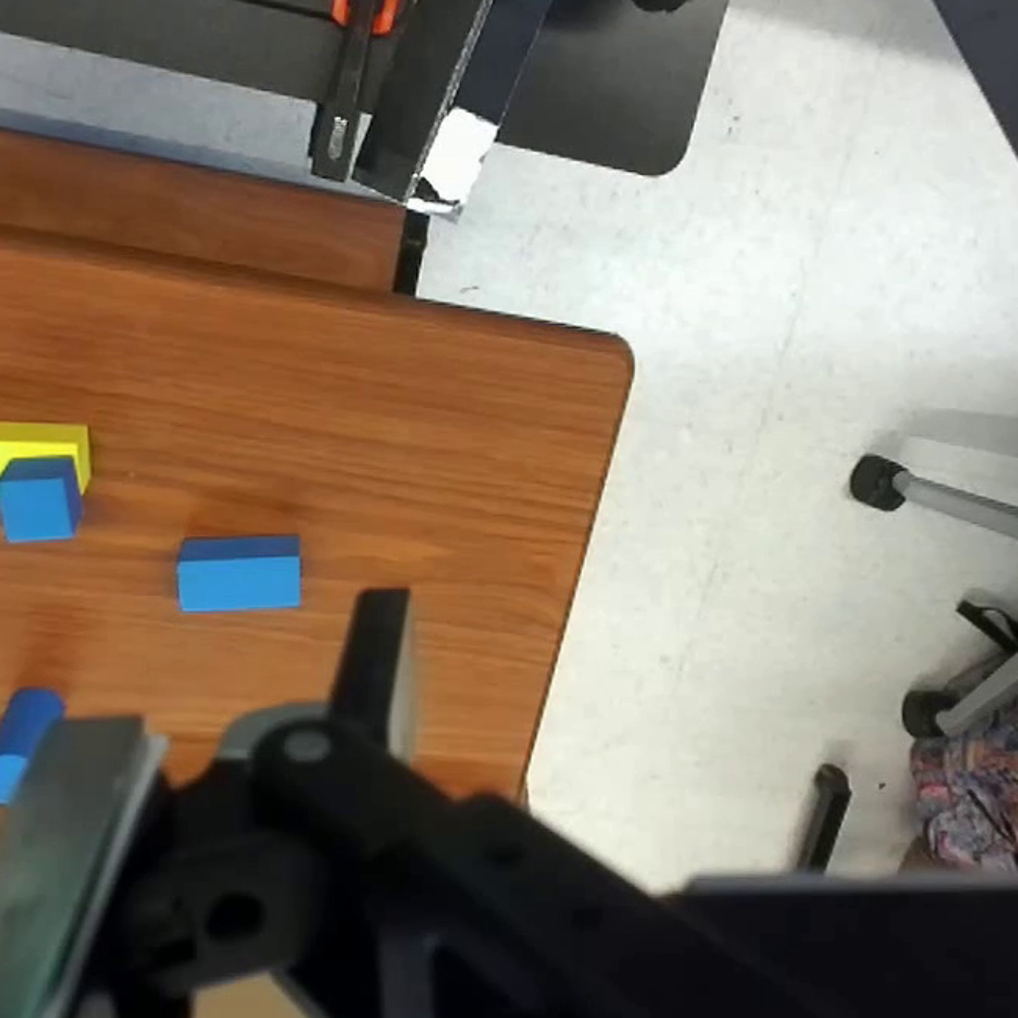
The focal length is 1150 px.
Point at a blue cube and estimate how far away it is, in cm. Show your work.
Location: (240, 571)
Opposite edges: (177, 577), (300, 571)
Span in pixels = √((300 − 177)² + (577 − 571)²) = 123 px
Physical span ≈ 5.9 cm
Distance = focal length × physical span ÷ span in pixels = 1150 × 5.9 ÷ 123 = 55.2 cm
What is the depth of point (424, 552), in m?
0.609
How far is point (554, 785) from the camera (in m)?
1.627
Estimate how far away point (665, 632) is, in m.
1.540
